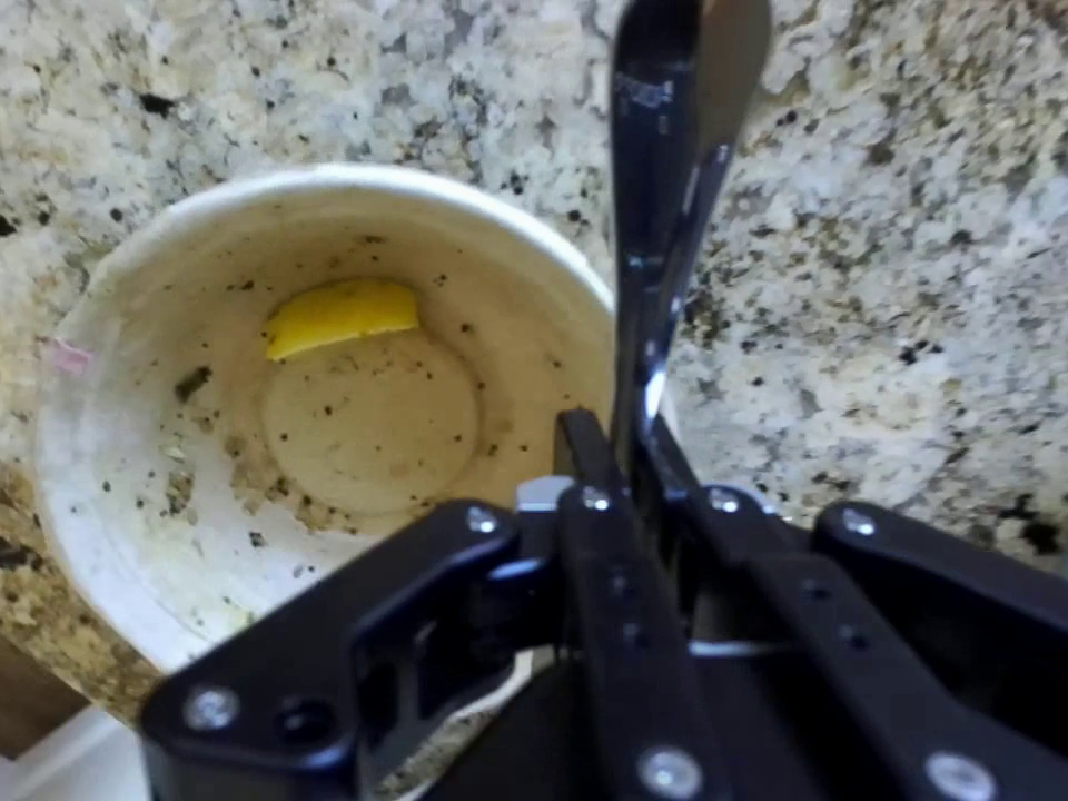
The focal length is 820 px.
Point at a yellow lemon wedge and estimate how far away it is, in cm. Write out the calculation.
Pixel: (361, 307)
Edges: (264, 331), (414, 295)
Size in pixels = √((414 - 264)² + (331 - 295)²) = 154 px
Actual size ≈ 5.5 cm
Depth = focal length · actual size / size in pixels = 820 · 5.5 / 154 = 29.3 cm
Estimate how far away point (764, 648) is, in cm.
9.7
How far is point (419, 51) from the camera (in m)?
0.265
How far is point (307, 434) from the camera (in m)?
0.315
